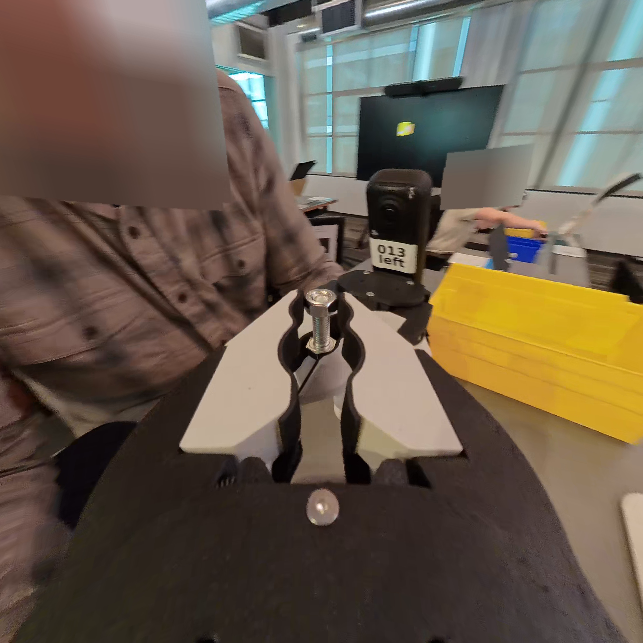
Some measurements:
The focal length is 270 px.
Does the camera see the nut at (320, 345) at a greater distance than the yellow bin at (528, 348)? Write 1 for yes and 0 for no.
0
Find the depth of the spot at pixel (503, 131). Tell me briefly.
It's roughly 154 inches from the lens.
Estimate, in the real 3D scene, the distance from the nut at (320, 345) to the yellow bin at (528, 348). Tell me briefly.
I'd say 12 inches.
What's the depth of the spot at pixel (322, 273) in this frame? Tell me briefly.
The depth is 19 inches.
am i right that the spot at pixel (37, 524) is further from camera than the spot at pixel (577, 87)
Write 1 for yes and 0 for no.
0
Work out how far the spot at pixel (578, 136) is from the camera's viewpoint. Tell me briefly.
Its depth is about 140 inches.
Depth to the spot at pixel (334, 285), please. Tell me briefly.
Roughly 9 inches.
